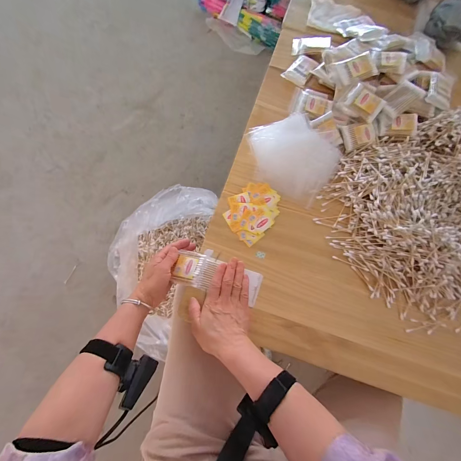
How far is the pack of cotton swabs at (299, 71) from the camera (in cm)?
58.3
